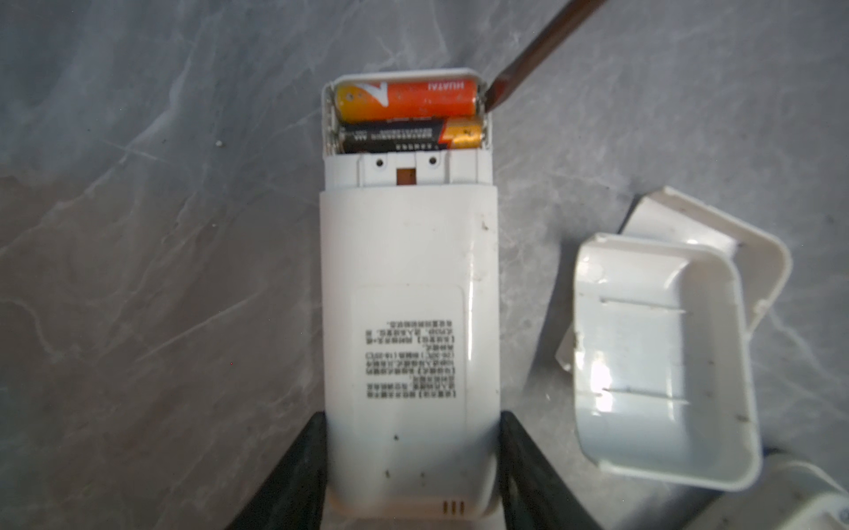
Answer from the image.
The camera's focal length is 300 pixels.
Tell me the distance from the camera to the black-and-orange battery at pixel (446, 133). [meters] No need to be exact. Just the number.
0.09

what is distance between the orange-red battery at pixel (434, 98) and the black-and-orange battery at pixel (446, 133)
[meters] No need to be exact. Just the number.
0.01

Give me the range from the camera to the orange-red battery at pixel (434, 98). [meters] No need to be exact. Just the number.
0.09

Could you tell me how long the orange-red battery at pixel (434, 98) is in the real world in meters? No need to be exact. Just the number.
0.04

